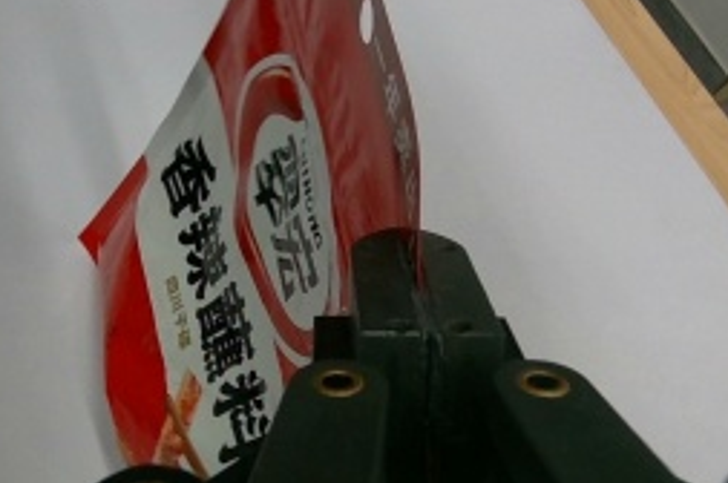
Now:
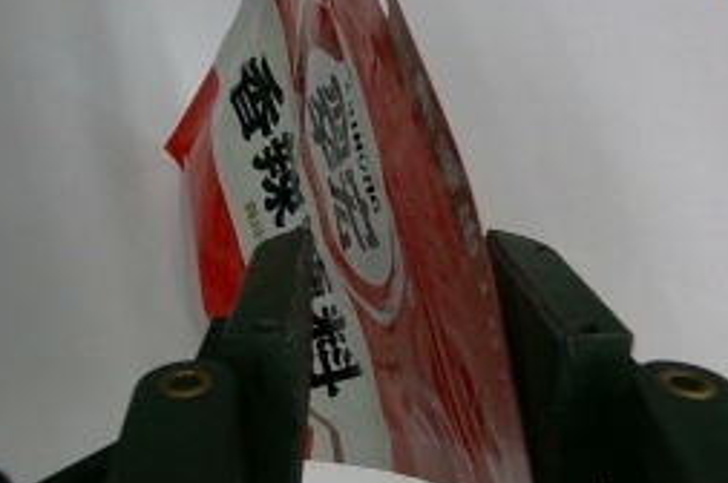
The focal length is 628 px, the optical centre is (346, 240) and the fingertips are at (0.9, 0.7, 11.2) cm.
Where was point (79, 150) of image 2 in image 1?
out of view
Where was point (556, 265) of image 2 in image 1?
[458, 265]
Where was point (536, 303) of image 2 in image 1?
[422, 304]
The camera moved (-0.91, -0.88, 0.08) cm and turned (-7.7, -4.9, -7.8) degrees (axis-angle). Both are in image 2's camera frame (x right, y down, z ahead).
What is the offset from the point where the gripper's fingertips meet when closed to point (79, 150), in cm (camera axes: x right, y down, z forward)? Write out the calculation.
Match in image 1: out of view, so can't triangulate
Depth ≈ 28.9 cm
Right of the camera = (x − centre x) × depth ÷ focal length = (79 − 346) × 28.9 ÷ 628 = -12.3 cm
Down from the camera = (y − centre y) × depth ÷ focal length = (150 − 240) × 28.9 ÷ 628 = -4.1 cm
Offset = (right, down, depth) − fingertips = (-12.3, -4.1, 28.9) − (0.9, 0.7, 11.2) = (-13.2, -4.8, 17.7) cm
Would closing now pinch that exact spot? no
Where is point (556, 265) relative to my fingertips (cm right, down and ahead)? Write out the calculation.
Match in image 1: (458, 265)
Lens distortion: small
Corrected for the turn = (458, 265) rotated by (7.7, 4.9, 7.8) degrees = (516, 199)
Parallax in y = 199 − 265 = -66 px
Pixels from centre = 199 − 240 = -41 px
Depth = (focal length × move down − pixels from centre × move ahead) ÷ parallax = (628 × (-0.88) − (-41) × 0.08) ÷ (-66) = (-552.64 − (-3.28)) ÷ (-66) = -549.36 ÷ (-66) = 8.3 cm
Right of the camera = (x − centre x) × depth ÷ focal length = (556 − 346) × 8.3 ÷ 628 = 2.8 cm
Down from the camera = (y − centre y) × depth ÷ focal length = (265 − 240) × 8.3 ÷ 628 = 0.3 cm
Offset = (right, down, depth) − fingertips = (2.8, 0.3, 8.3) − (0.9, 0.7, 11.2) = (1.9, -0.4, -2.9) cm
Would closing now pinch that exact spot? maybe
